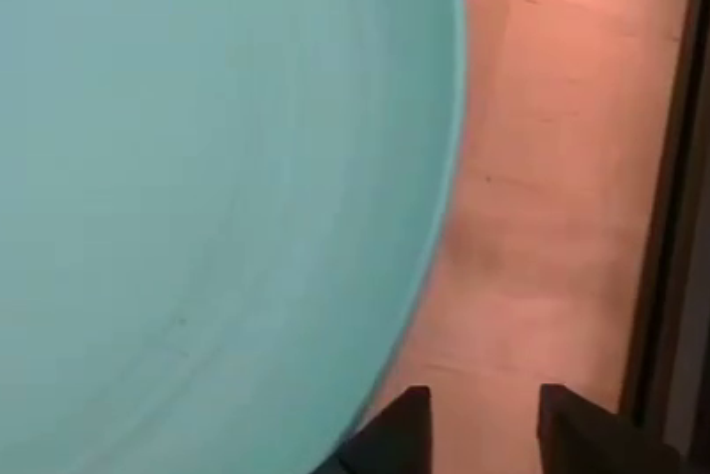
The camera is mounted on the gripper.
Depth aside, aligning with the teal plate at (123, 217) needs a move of 76 millimeters to the left and 31 millimeters up.
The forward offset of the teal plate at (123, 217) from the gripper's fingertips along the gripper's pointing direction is 25 millimeters.
